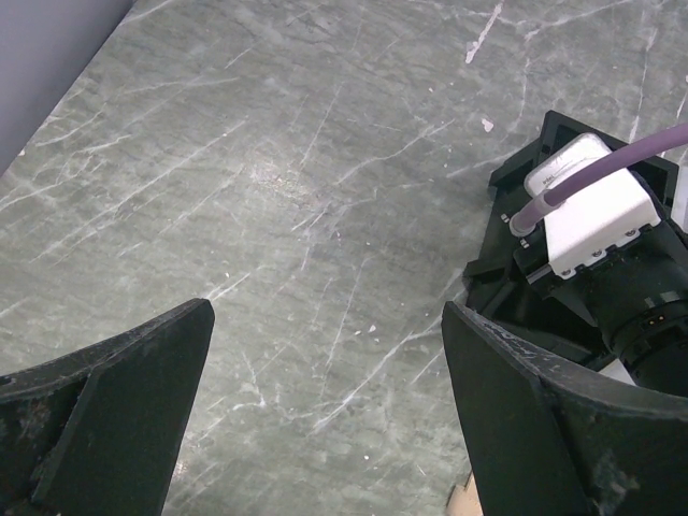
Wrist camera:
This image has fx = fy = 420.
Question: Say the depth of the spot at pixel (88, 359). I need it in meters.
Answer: 0.091 meters

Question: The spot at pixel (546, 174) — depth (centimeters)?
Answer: 21.7 centimeters

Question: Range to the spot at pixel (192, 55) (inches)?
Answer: 14.2 inches

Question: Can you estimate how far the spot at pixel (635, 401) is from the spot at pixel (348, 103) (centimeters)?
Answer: 35.4 centimeters

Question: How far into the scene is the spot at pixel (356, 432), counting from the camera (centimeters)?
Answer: 33.7 centimeters

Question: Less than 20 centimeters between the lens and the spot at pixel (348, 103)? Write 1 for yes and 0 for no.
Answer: 0

